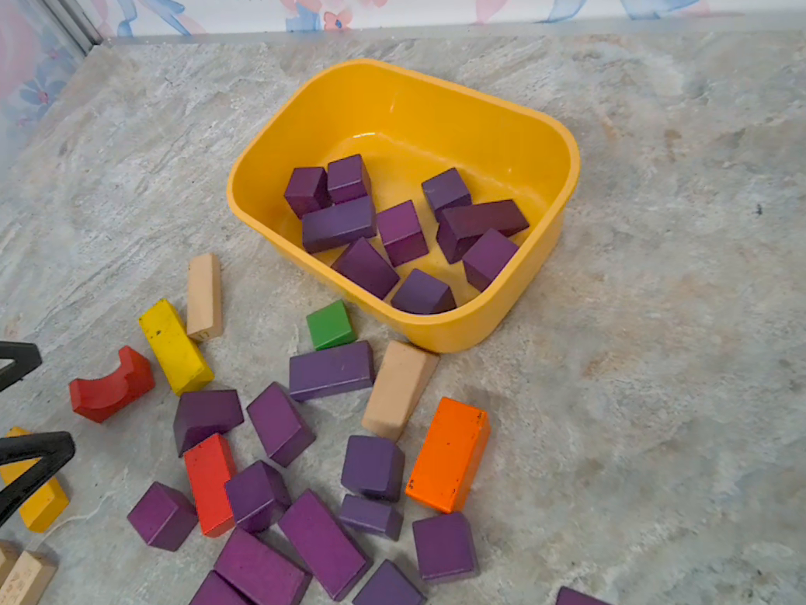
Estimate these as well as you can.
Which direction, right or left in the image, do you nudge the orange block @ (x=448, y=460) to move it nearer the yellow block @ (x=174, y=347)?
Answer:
Left
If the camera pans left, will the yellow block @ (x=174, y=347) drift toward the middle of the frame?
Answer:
Yes
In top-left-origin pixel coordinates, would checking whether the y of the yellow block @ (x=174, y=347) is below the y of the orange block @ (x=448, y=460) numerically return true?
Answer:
Yes
